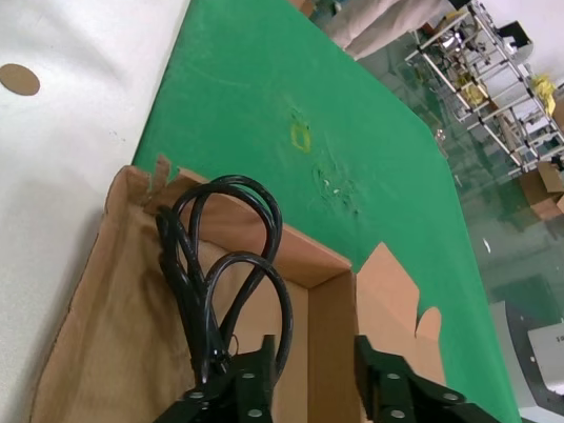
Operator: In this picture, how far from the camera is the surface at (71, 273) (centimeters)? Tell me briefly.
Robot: From the lens, the surface at (71, 273) is about 25.6 cm away.
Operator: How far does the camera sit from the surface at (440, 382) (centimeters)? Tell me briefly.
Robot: In camera coordinates, the surface at (440, 382) has a depth of 47.4 cm.
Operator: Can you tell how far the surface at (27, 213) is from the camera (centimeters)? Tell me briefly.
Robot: The estimated depth of the surface at (27, 213) from the camera is 25.3 cm.
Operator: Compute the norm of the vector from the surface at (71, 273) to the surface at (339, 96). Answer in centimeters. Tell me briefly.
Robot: Measured in 3D, the distance from the surface at (71, 273) to the surface at (339, 96) is 48.2 cm.
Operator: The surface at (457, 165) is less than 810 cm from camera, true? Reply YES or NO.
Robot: YES
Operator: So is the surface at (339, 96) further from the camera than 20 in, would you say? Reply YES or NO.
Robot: YES
